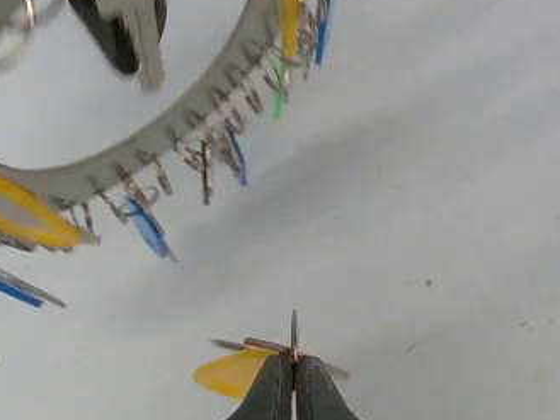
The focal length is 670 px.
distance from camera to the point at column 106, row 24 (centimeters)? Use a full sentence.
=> The depth of the point at column 106, row 24 is 15.1 centimeters.
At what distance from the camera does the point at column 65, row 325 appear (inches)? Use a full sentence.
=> From the lens, the point at column 65, row 325 is about 14.1 inches away.
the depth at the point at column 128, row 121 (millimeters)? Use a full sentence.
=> Relative to the camera, the point at column 128, row 121 sits at a depth of 394 millimeters.
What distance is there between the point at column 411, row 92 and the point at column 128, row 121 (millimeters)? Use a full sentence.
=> From the point at column 411, row 92 to the point at column 128, row 121 it is 166 millimeters.
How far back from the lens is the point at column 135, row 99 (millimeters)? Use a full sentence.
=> The estimated depth of the point at column 135, row 99 from the camera is 398 millimeters.
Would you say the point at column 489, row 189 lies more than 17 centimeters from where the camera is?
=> yes
